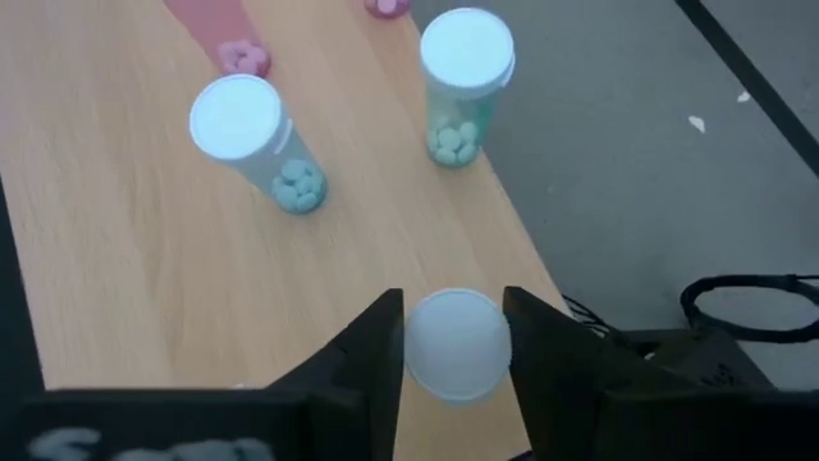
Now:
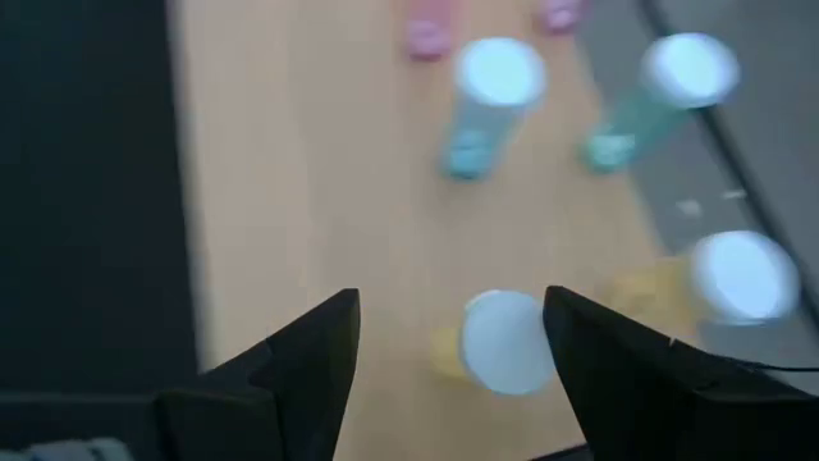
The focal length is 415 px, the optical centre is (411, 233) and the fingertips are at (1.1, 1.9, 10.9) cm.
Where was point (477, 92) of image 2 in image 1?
[208, 151]
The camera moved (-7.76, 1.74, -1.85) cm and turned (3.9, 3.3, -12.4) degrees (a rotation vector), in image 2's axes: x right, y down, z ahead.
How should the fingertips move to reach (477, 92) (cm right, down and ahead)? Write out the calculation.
Same point in image 1: (208, 151)
Lens distortion: small
Without the rotation = (208, 151) rotated by (-3.9, -3.3, 12.4) degrees = (201, 133)
Shift in x = 201 − 477 = -276 px
Pixels from centre = 201 − 411 = -210 px
Depth = (focal length × move right − pixels from centre × move ahead) ÷ shift = (415 × (-7.76) − (-210) × (-1.85)) ÷ (-276) = (-3220.4 − 388.5) ÷ (-276) = -3608.9 ÷ (-276) = 13.1 cm
Right of the camera = (x − centre x) × depth ÷ focal length = (477 − 411) × 13.1 ÷ 415 = 2.1 cm
Down from the camera = (y − centre y) × depth ÷ focal length = (92 − 233) × 13.1 ÷ 415 = -4.5 cm
From the fingertips = (right, down, depth) − fingertips = (2.1, -4.5, 13.1) − (1.1, 1.9, 10.9) = (1.0, -6.4, 2.2) cm
Between the fingers? no
